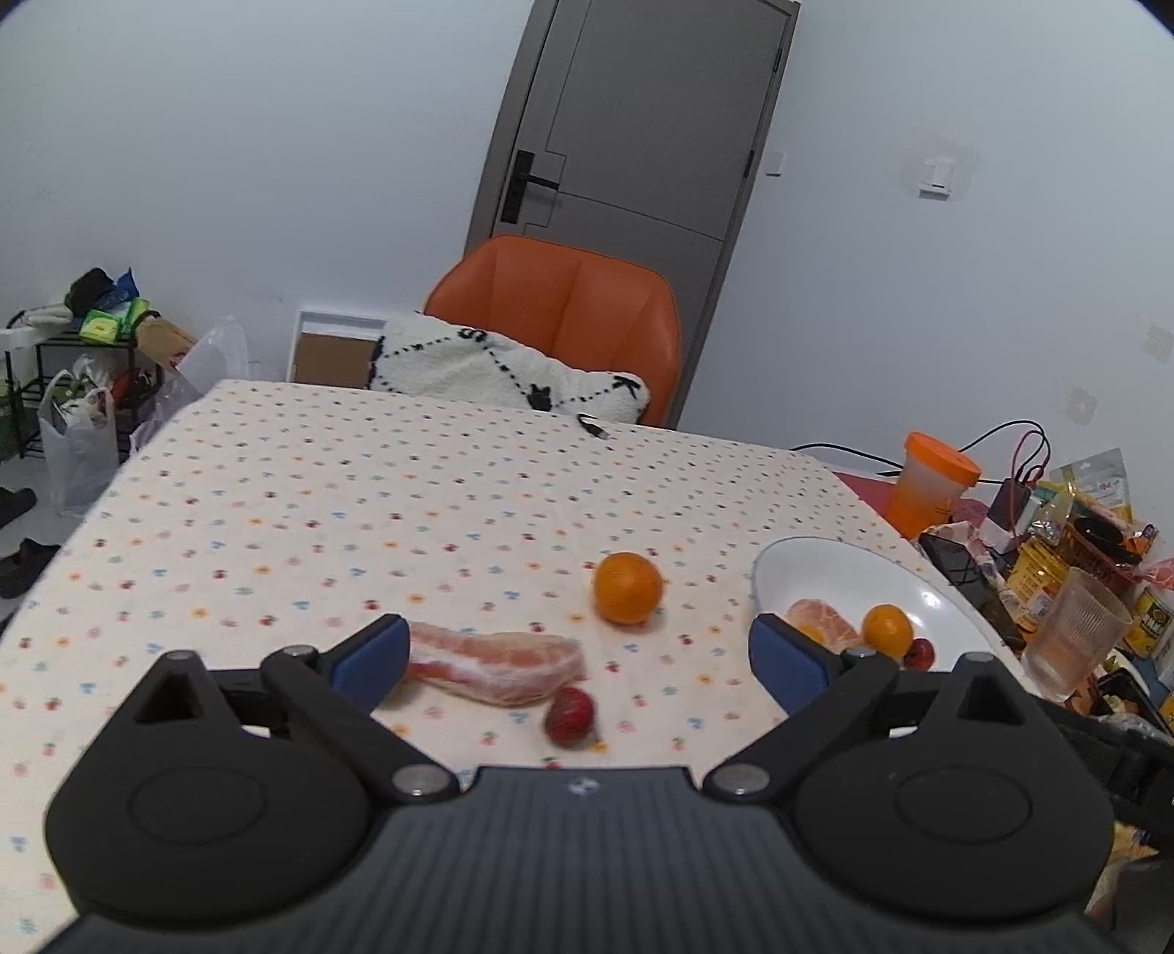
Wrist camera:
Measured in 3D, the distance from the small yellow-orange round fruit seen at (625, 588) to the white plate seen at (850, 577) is 8 in.
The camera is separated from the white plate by 15 in.
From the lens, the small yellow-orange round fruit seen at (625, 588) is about 11 in away.
